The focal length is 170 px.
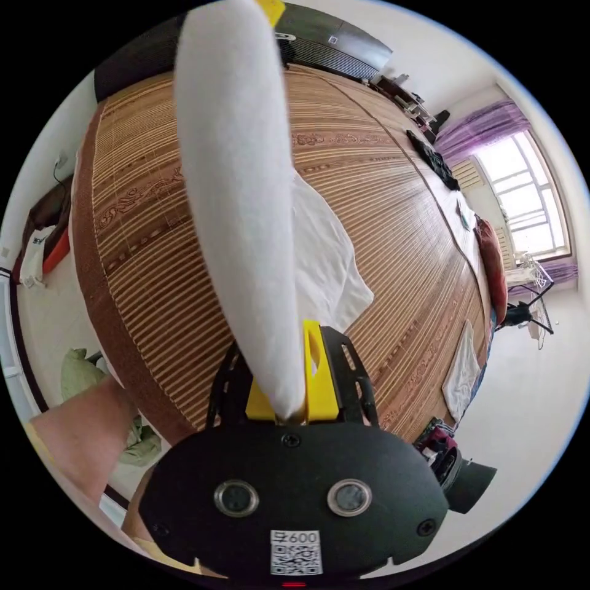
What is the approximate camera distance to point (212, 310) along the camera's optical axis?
21.9 cm

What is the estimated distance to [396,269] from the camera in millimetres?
351

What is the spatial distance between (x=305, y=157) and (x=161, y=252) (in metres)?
0.329

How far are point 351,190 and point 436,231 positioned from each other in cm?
40.4

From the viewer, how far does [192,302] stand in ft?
0.688

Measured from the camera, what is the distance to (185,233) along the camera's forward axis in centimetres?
20.8

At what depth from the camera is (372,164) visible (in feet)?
1.207

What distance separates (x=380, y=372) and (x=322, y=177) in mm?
414

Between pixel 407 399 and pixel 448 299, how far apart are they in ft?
1.145

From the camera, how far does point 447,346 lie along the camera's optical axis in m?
0.408

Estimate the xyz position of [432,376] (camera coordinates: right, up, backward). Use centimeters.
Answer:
(39.2, -21.1, -37.3)

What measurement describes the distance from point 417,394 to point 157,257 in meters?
0.619

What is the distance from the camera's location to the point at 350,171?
330 millimetres

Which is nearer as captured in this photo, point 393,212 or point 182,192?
point 182,192

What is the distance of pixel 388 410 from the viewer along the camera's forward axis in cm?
31.1

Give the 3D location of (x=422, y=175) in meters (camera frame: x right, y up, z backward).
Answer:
(0.539, 0.539, -0.488)

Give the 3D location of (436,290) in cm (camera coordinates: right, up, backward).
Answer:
(42.0, 3.7, -41.0)

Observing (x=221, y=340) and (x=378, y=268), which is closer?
(x=221, y=340)

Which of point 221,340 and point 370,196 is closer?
point 221,340

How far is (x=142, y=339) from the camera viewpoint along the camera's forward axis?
0.180m

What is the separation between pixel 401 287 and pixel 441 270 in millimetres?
259
